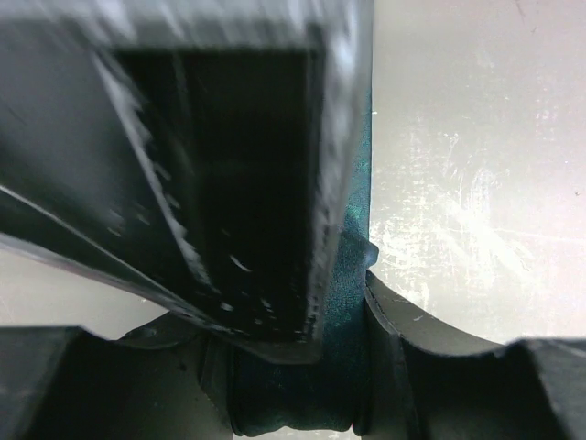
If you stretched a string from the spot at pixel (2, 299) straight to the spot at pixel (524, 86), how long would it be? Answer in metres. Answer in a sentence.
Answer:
Going straight from the spot at pixel (2, 299) to the spot at pixel (524, 86) covers 0.242 m.
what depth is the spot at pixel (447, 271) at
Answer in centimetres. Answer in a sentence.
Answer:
Seen from the camera, the spot at pixel (447, 271) lies at a depth of 15.2 cm.
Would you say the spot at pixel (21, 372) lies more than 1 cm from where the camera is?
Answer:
yes
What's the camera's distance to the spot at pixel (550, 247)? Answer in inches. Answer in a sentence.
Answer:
Relative to the camera, the spot at pixel (550, 247) sits at a depth of 5.9 in.
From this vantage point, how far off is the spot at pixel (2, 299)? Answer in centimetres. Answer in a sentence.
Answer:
The spot at pixel (2, 299) sits 15.6 cm from the camera.
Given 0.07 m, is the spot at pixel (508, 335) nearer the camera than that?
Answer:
yes
